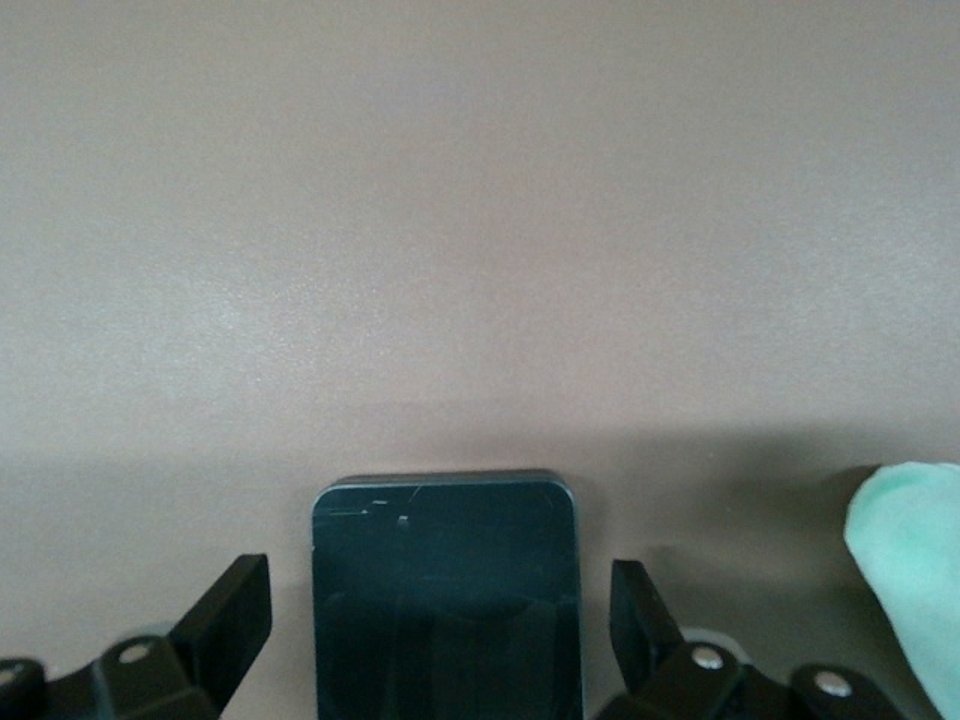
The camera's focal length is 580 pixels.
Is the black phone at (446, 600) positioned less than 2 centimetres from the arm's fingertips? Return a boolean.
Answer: True
